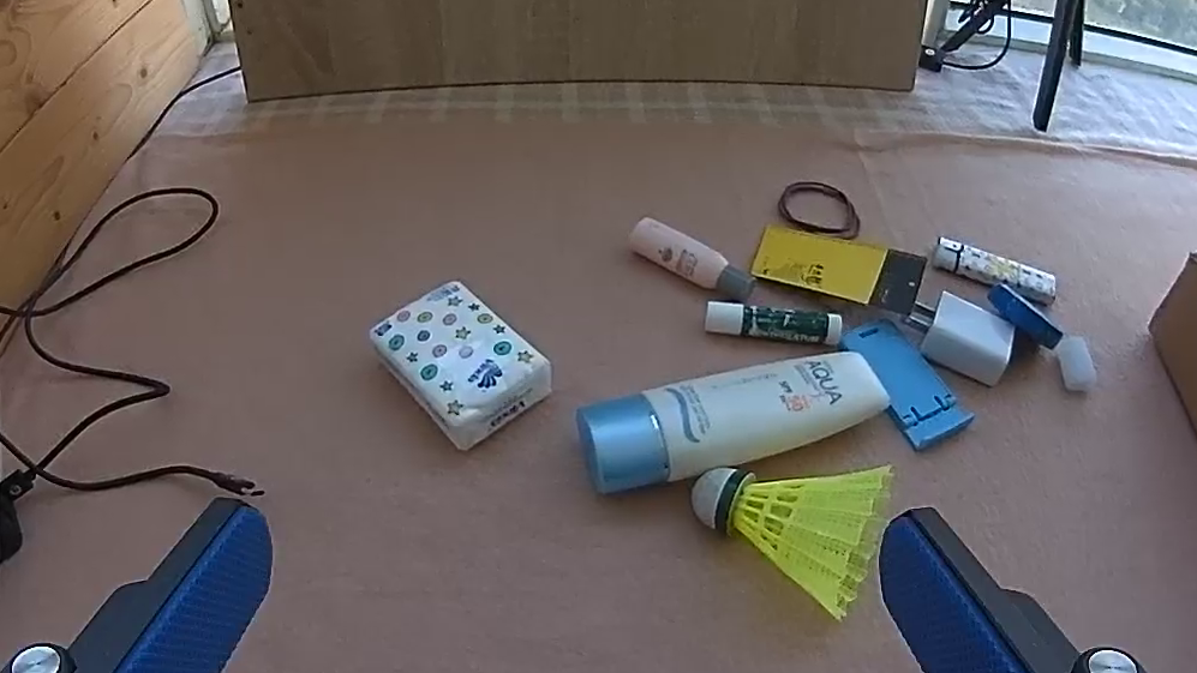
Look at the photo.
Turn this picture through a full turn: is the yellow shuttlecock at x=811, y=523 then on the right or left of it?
Right
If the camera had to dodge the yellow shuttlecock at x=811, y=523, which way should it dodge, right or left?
Left
